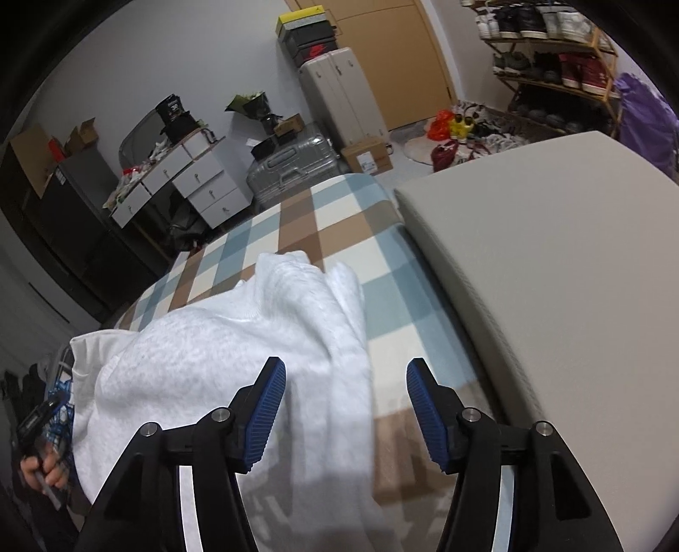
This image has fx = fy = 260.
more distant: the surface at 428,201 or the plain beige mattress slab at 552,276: surface at 428,201
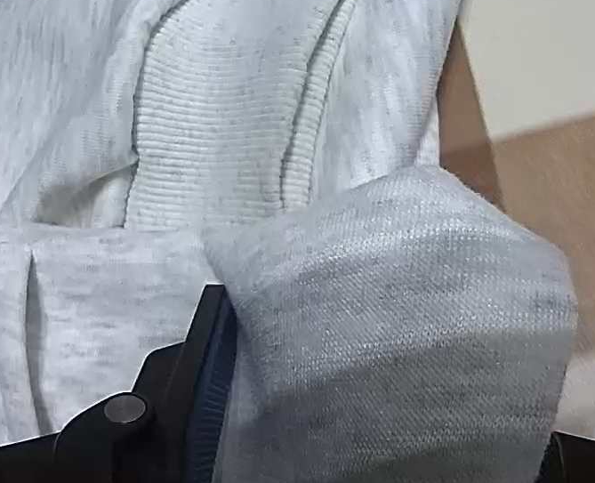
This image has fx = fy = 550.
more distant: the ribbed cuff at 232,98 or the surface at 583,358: ribbed cuff at 232,98
